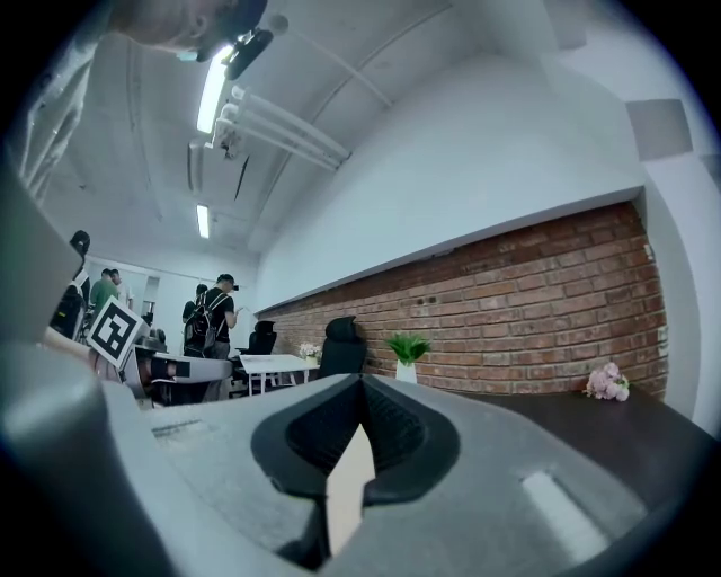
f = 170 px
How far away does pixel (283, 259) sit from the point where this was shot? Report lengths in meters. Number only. 2.508
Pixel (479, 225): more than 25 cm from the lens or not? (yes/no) Yes.
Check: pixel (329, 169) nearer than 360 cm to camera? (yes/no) Yes.
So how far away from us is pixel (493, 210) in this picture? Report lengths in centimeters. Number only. 56.1
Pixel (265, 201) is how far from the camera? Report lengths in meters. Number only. 2.520
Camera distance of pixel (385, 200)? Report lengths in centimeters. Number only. 105.0
